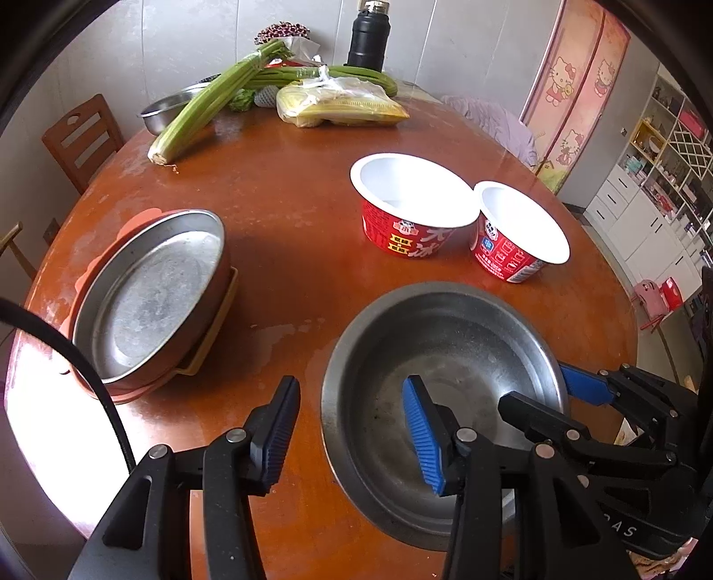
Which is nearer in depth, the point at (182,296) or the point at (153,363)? the point at (153,363)
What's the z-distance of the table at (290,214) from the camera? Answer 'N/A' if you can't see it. 23.9 cm
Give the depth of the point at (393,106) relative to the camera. 36.7 cm
